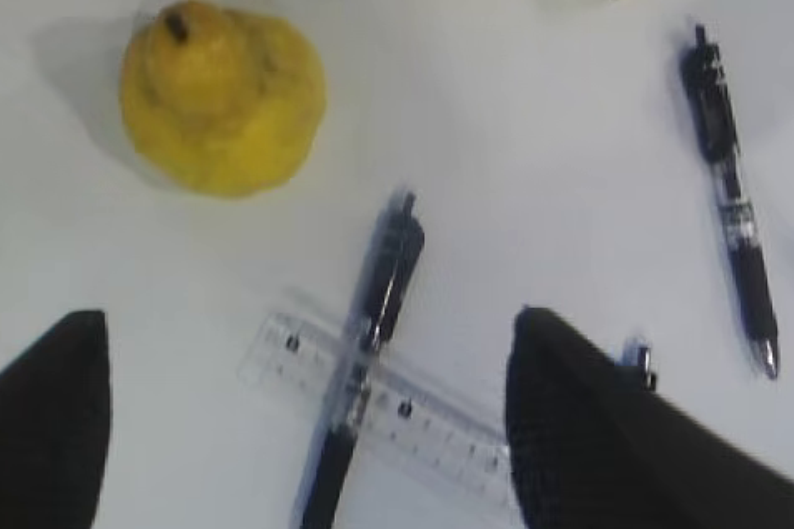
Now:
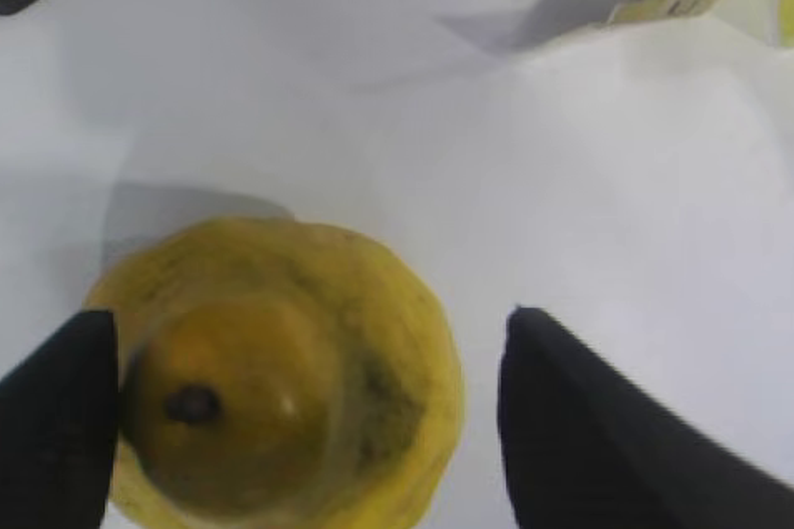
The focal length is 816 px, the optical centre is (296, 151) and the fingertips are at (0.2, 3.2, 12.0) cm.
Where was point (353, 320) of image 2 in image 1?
[258, 37]
